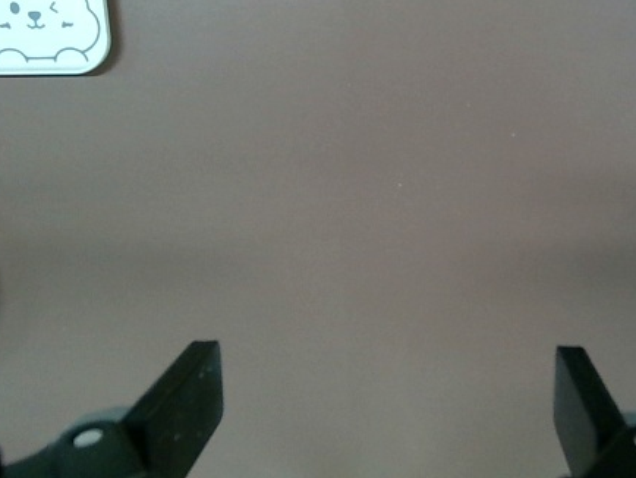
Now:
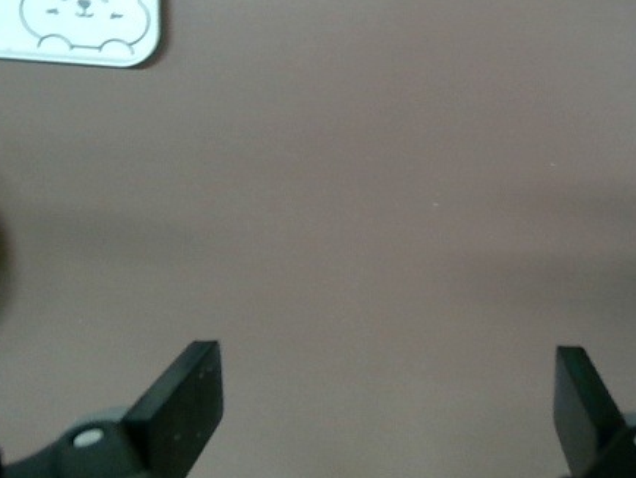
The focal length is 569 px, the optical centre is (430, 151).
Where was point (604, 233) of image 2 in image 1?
[572, 200]
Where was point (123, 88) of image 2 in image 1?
[82, 96]
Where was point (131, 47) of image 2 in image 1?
[84, 54]
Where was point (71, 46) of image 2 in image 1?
[26, 58]
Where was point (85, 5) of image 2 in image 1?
[36, 16]
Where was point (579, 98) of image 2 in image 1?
[533, 66]
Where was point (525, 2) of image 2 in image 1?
out of view
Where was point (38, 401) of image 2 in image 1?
[32, 410]
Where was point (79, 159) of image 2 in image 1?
[47, 169]
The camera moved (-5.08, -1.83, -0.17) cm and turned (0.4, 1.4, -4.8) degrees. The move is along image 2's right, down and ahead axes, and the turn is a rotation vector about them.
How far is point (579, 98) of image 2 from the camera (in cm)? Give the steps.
In image 1: (533, 66)
Lens distortion: small
Without the rotation = (533, 66) rotated by (-0.4, -1.4, 4.8) degrees = (525, 79)
Shift in x = 525 - 579 = -54 px
Pixels from centre = 525 - 430 = 95 px
Depth = (focal length * move right - pixels from centre * move ahead) / shift = (569 * (-5.08) - 95 * (-0.17)) / (-54) = (-2890.52 - (-16.15)) / (-54) = -2874.37 / (-54) = 53.2 cm
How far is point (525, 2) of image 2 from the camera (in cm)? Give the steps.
In image 1: out of view, so can't triangulate
Depth: about 51.1 cm
